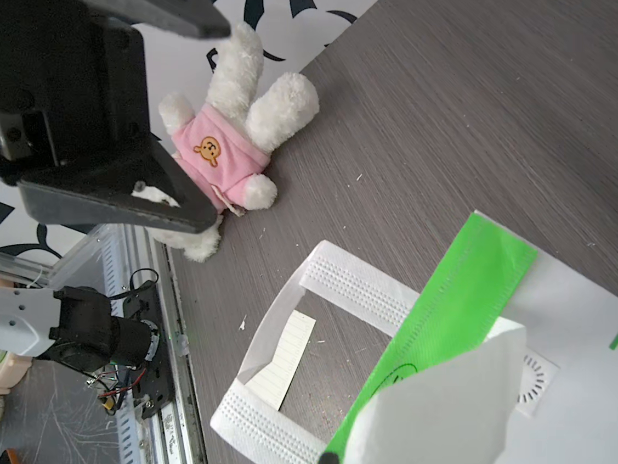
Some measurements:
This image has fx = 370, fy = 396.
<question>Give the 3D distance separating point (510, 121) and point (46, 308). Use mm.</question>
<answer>579 millimeters</answer>
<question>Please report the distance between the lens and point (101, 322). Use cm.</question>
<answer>51.3 centimeters</answer>
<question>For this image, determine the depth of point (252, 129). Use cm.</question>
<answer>54.3 centimeters</answer>
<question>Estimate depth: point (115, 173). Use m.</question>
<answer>0.194 meters</answer>
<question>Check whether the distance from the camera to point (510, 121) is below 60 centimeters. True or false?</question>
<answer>true</answer>
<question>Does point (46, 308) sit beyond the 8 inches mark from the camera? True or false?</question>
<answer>true</answer>
